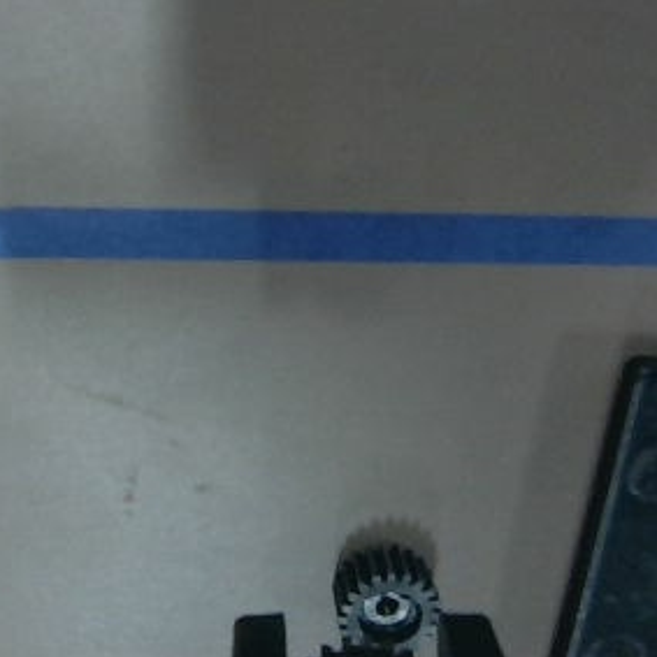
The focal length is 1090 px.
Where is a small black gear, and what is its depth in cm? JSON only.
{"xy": [388, 602], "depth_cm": 23.0}
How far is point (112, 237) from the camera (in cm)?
20.3
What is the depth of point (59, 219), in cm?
20.1
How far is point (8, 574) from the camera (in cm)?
22.8
